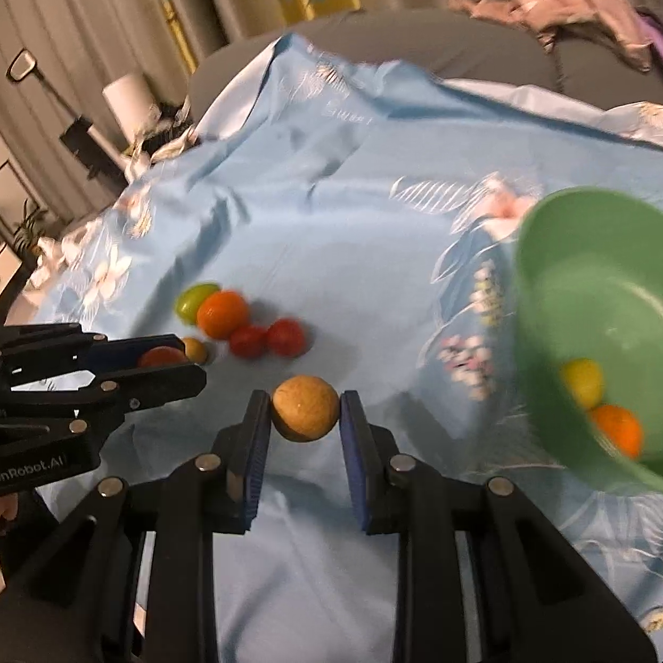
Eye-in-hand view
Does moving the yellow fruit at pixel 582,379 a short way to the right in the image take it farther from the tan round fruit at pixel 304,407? Yes.
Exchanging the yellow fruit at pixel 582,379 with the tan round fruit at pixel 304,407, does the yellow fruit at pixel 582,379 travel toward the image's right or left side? Left.
